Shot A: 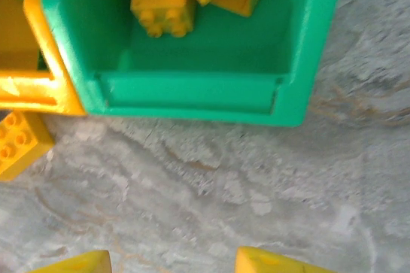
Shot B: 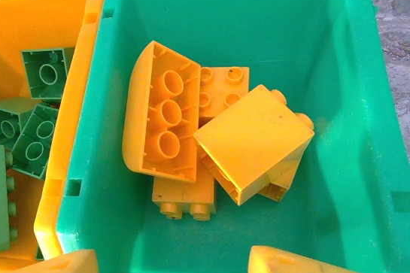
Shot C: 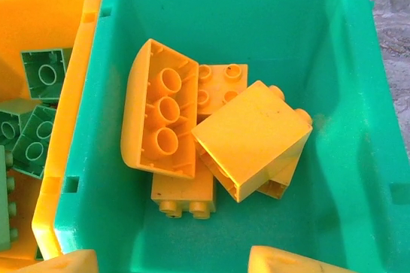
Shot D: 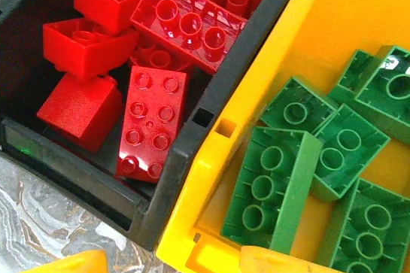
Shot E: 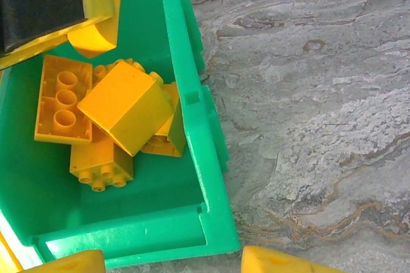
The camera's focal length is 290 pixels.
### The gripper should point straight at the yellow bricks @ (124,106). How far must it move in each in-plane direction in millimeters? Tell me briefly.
25 millimeters left and 27 millimeters up in the tool frame.

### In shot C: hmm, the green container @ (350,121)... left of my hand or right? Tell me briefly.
From what I can see, right.

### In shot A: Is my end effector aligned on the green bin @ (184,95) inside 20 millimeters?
no

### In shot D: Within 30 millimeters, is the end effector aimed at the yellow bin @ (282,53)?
no

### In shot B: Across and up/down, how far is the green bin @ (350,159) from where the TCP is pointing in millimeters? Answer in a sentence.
Shift 69 millimeters right and 21 millimeters up.

